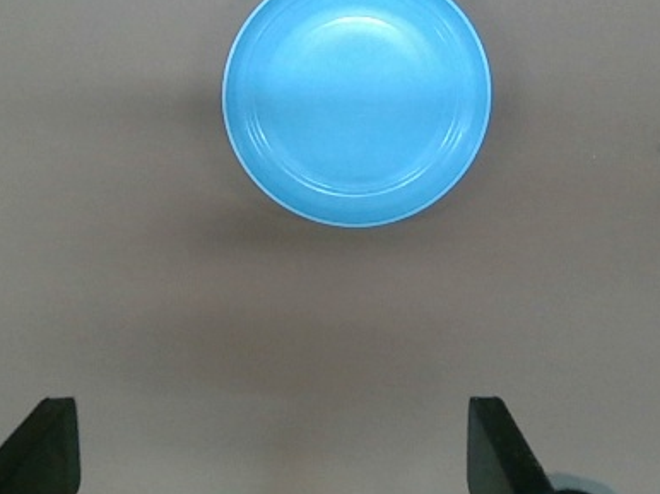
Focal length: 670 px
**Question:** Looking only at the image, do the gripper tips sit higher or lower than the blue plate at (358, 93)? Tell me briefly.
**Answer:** In the image, the gripper tips appear lower than the blue plate at (358, 93).

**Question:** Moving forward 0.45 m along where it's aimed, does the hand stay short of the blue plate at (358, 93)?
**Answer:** No.

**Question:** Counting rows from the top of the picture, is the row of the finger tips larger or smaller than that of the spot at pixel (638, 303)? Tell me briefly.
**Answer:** The row number is larger for the finger tips.

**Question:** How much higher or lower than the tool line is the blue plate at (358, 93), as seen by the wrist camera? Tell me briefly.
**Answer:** 0.084 m up relative to the gripper axis.

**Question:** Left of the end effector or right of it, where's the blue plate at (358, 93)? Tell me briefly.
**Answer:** The blue plate at (358, 93)? right.

